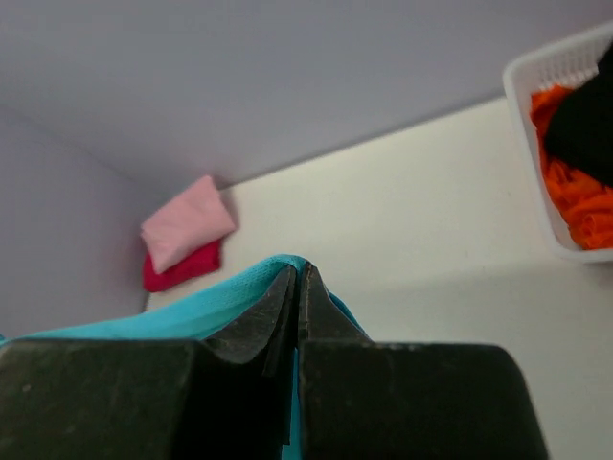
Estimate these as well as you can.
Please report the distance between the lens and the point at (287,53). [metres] Around 0.648 m
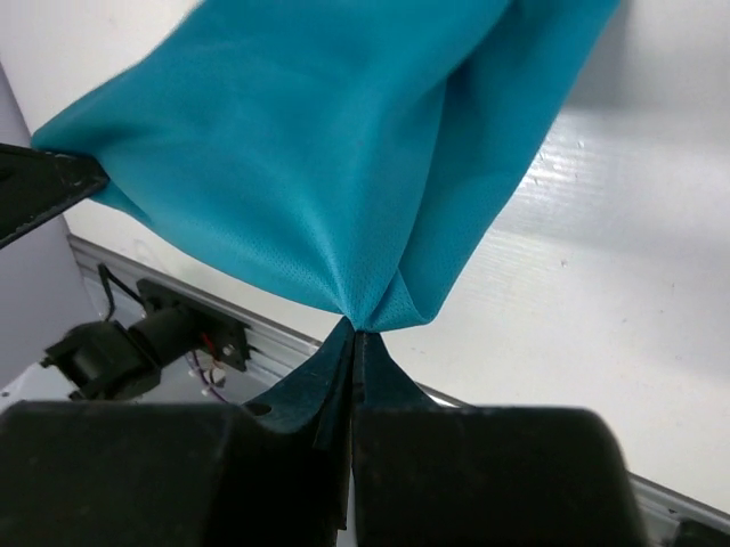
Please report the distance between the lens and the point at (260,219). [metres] Around 0.165 m
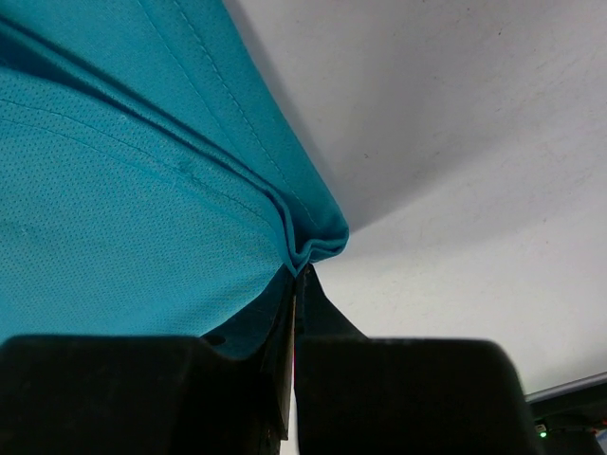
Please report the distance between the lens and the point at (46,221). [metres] Around 0.132 m
